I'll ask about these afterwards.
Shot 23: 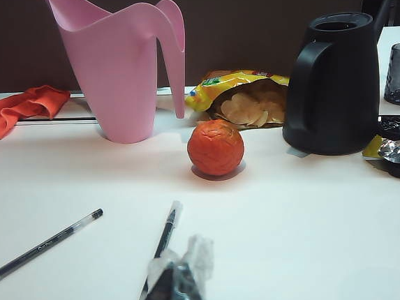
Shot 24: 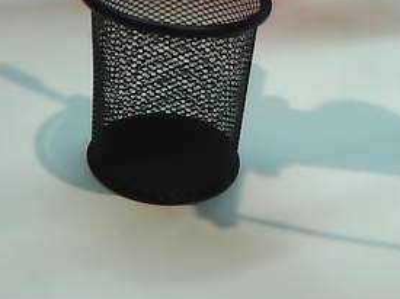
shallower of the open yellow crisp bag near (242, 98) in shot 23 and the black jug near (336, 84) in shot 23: the black jug
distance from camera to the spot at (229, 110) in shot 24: 32.6cm
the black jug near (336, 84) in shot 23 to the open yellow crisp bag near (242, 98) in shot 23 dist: 18.6cm
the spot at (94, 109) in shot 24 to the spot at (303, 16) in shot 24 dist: 27.5cm
